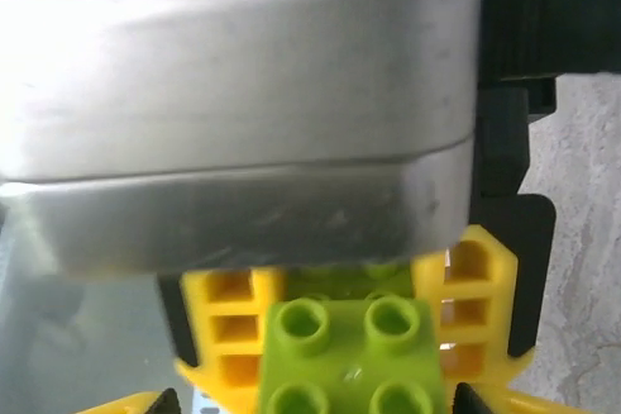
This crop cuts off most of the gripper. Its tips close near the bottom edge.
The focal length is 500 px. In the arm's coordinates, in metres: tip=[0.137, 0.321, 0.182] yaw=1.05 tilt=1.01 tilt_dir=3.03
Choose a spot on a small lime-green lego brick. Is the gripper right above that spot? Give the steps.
Small lime-green lego brick: at (372, 281)
Spot straight below the gripper: (315, 411)
Gap right in the picture ≈ 0.011 m
Gap up in the picture ≈ 0.026 m
Picture right, in the arm's axes = (cos(yaw), sin(yaw)) = (cos(1.05), sin(1.05)) = (0.498, 0.867)
Picture up, in the arm's axes = (-sin(yaw), cos(yaw)) = (-0.867, 0.498)
Move = gap right · picture right + gap up · picture up = 0.011 · (0.498, 0.867) + 0.026 · (-0.867, 0.498) = (-0.017, 0.022) m
New position = tip + move = (0.137, 0.321) + (-0.017, 0.022) = (0.120, 0.343) m
Length of the move = √((-0.017)² + 0.022²) = 0.028 m
Lined up (within 0.02 m)? 0.028 ≥ 0.02, so no
